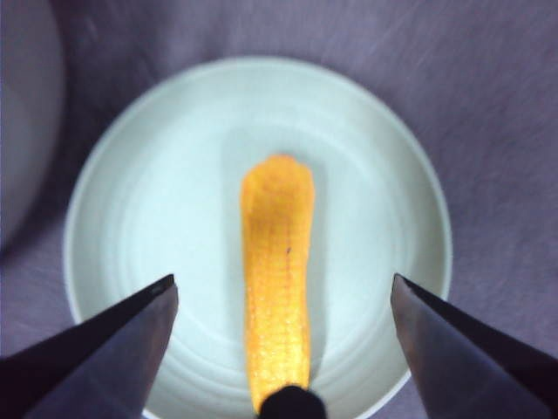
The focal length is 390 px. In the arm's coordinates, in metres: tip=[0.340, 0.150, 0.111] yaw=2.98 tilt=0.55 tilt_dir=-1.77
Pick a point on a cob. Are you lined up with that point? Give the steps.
Cob: pixel (277, 275)
Where the gripper would land: (282, 282)
Error right in the picture ~ -0.002 m
Error up in the picture ~ 0.003 m
Picture right, in the arm's axes = (cos(yaw), sin(yaw)) = (cos(2.98), sin(2.98)) = (-0.987, 0.161)
Picture up, in the arm's axes = (-sin(yaw), cos(yaw)) = (-0.161, -0.987)
Move = error right * picture right + error up * picture up = -0.002 * (-0.987, 0.161) + 0.003 * (-0.161, -0.987) = (0.001, -0.003) m
Target = tip + move = (0.340, 0.150) + (0.001, -0.003) = (0.341, 0.147) m
Distance to move = sqrt(0.001**2 + (-0.003)**2) = 0.003 m
Lined up (within 0.02 m)? 0.003 < 0.02, so yes
